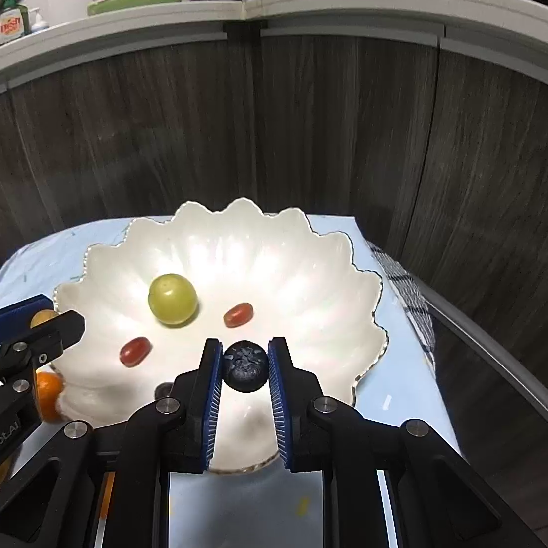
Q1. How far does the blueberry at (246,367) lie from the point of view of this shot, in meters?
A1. approximately 0.106 m

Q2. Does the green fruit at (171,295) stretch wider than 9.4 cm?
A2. no

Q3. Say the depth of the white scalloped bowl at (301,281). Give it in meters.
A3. approximately 0.305 m

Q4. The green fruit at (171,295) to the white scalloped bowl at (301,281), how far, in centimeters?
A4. approximately 12.8 cm

